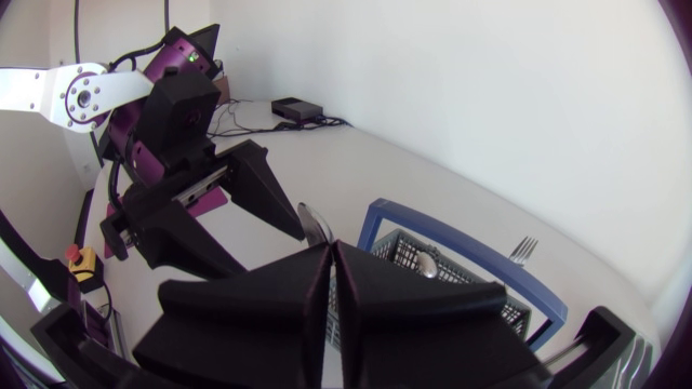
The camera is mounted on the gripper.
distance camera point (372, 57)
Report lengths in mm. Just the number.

762

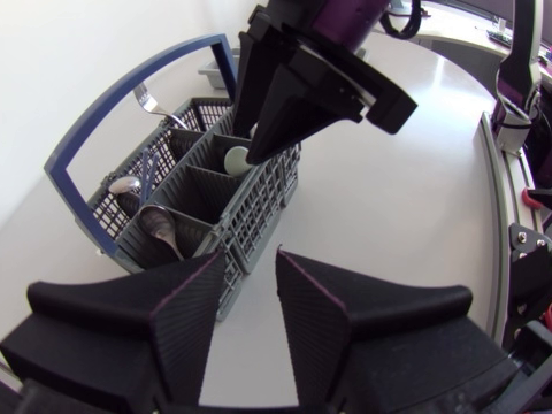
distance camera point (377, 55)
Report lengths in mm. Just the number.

612

